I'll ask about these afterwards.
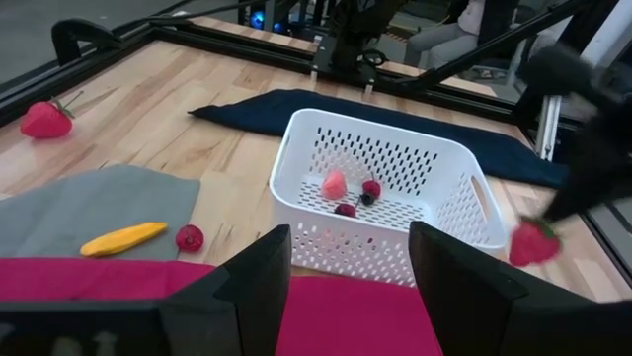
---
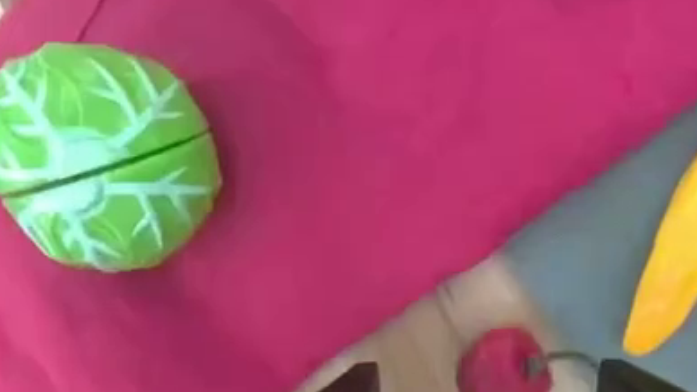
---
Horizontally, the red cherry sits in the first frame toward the left.
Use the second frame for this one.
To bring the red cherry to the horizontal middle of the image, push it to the left.
